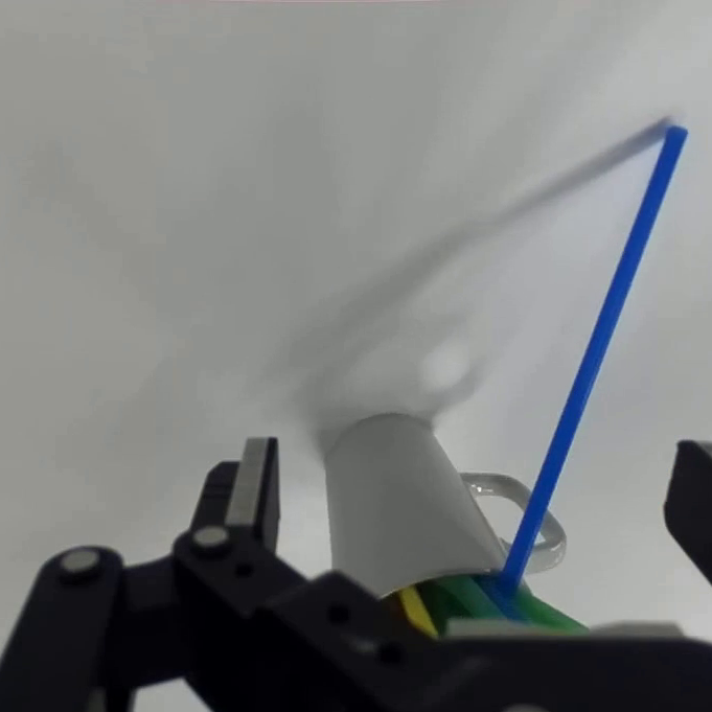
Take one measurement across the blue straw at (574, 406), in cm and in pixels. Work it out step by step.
Actual size ≈ 20.4 cm
Edges: (505, 592), (679, 127)
Size in the image = √((679 − 505)² + (592 − 127)²) = 496 px
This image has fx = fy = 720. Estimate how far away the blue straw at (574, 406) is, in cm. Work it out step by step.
Depth = focal length × actual size ÷ size in the image = 720 × 20.4 ÷ 496 = 29.6 cm
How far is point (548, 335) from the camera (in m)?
0.36
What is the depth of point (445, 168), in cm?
29.0
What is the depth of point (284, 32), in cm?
24.6
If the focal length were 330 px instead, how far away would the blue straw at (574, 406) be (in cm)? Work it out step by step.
Depth = focal length × actual size ÷ size in the image = 330 × 20.4 ÷ 496 = 13.6 cm
